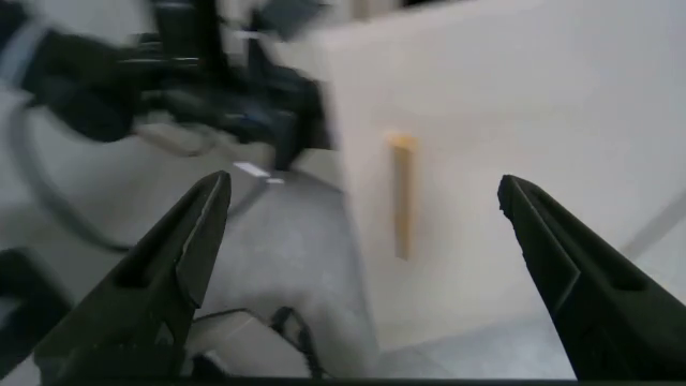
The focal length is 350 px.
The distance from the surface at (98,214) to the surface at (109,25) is 37.4 cm.
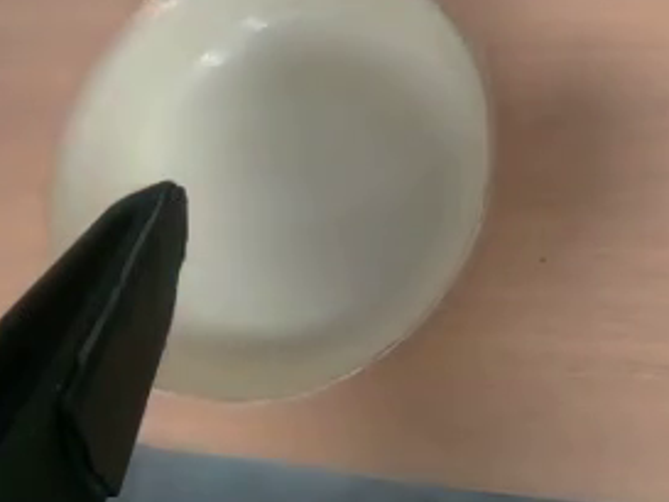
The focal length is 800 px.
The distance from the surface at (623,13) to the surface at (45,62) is 21.6 cm.
